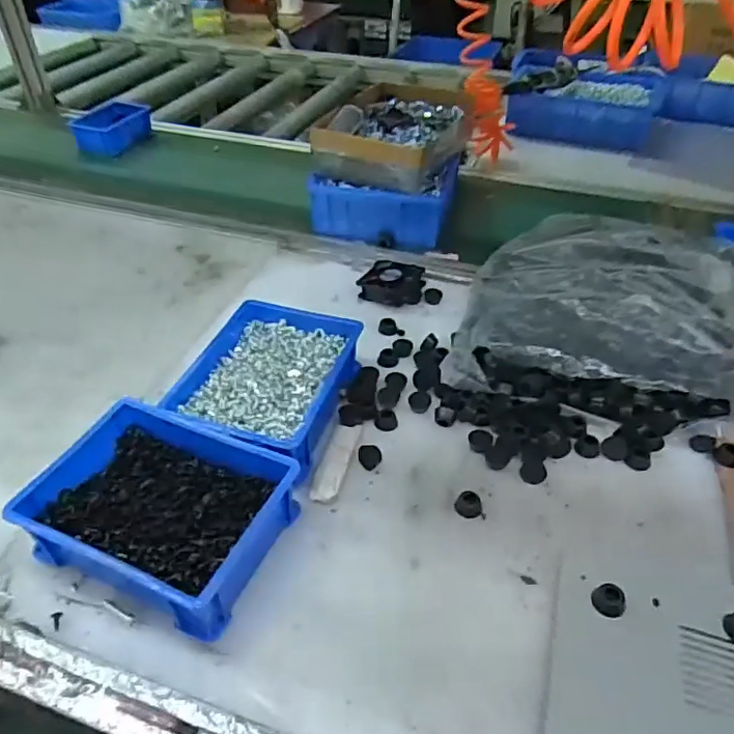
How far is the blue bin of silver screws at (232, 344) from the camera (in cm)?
63.1
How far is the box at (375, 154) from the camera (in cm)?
93.2
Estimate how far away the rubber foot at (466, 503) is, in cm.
55.0
